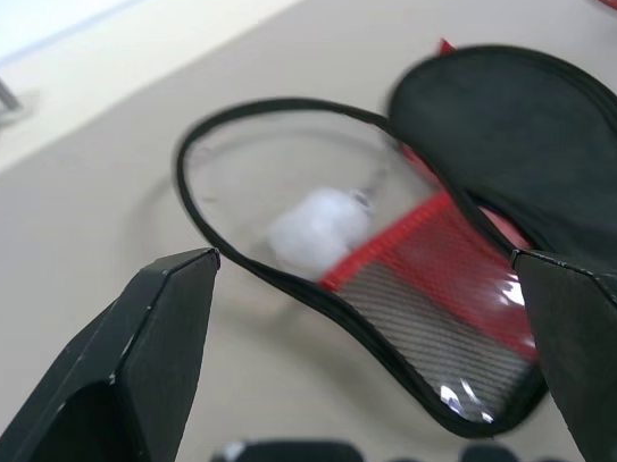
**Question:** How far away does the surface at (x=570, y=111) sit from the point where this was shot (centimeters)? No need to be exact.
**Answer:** I'd estimate 33 cm.

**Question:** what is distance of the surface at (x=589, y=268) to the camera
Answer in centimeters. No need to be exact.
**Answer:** The depth is 8 cm.

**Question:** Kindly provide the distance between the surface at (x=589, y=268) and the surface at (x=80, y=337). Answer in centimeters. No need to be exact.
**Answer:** approx 9 cm

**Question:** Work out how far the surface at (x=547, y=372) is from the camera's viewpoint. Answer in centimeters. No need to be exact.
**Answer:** The surface at (x=547, y=372) sits about 9 cm away.

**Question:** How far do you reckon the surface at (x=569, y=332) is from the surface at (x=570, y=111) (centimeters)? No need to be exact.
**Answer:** About 31 cm apart.

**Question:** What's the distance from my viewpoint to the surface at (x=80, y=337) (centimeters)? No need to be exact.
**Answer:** That's 7 cm.

